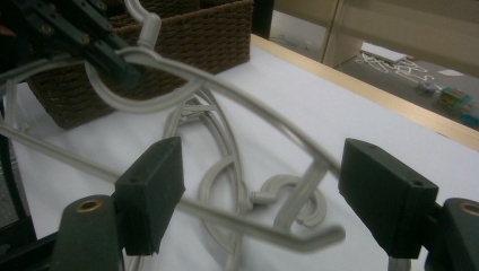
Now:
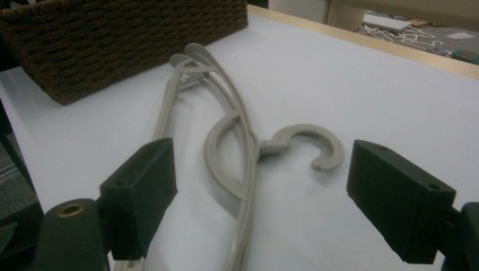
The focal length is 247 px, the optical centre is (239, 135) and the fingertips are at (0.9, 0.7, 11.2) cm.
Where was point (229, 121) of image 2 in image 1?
[224, 165]
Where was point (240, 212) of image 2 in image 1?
[226, 263]
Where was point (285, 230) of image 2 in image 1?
out of view
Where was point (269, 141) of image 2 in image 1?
[258, 193]
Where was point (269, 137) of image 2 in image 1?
[259, 187]
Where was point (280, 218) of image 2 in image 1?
out of view
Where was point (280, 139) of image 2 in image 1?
[269, 191]
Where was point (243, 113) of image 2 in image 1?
[237, 159]
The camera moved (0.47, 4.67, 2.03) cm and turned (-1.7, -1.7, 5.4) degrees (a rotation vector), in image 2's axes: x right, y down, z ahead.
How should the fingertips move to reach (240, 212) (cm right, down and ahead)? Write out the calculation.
Same point in image 1: (226, 263)
Lens distortion: small
Corrected for the turn = (226, 263) rotated by (1.7, 1.7, -5.4) degrees = (245, 254)
Disparity in y = 254 - 212 = 42 px
Pixels from centre = 254 - 135 = 119 px
Depth = (focal length × move down - pixels from centre × move ahead) / disparity = (247 × 4.67 - 119 × 2.03) / 42 = (1153.49 - 241.57) / 42 = 911.92 / 42 = 21.7 cm
Right of the camera = (x - centre x) × depth / focal length = (240 - 239) × 21.7 / 247 = 0.1 cm
Down from the camera = (y - centre y) × depth / focal length = (212 - 135) × 21.7 / 247 = 6.8 cm
From the fingertips = (right, down, depth) - fingertips = (0.1, 6.8, 21.7) - (0.9, 0.7, 11.2) = (-0.8, 6.1, 10.5) cm
Between the fingers? no
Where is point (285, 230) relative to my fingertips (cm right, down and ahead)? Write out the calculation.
Same point in image 1: out of view, so can't triangulate
Depth ≈ 20.1 cm
Right of the camera = (x - centre x) × depth / focal length = (285 - 239) × 20.1 / 247 = 3.7 cm
Down from the camera = (y - centre y) × depth / focal length = (230 - 135) × 20.1 / 247 = 7.7 cm
From the fingertips = (right, down, depth) - fingertips = (3.7, 7.7, 20.1) - (0.9, 0.7, 11.2) = (2.8, 7.0, 8.9) cm
Between the fingers? no
